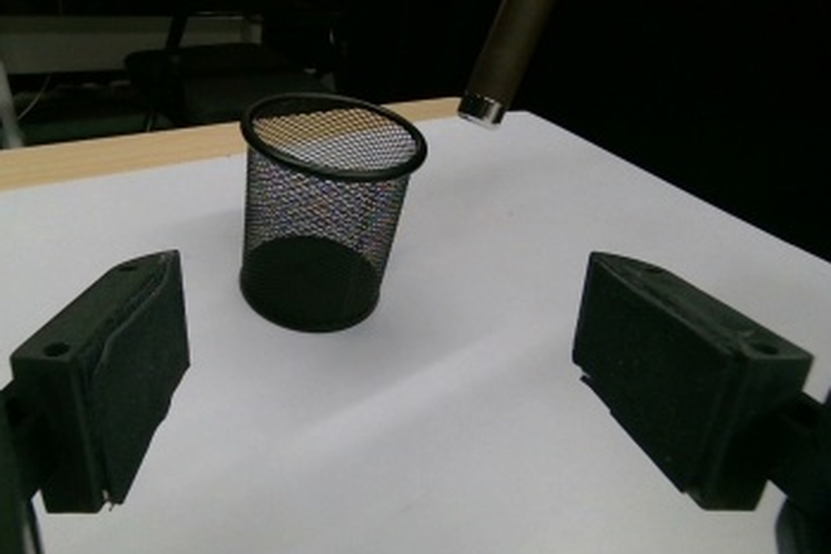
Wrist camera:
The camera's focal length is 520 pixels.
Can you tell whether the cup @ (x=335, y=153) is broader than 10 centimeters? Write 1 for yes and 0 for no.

0

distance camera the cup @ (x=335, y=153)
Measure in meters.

From where the picture was taken, the cup @ (x=335, y=153) is about 0.292 meters away.

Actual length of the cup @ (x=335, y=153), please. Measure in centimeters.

Measured along its longest side, the cup @ (x=335, y=153) is about 12.6 centimeters.

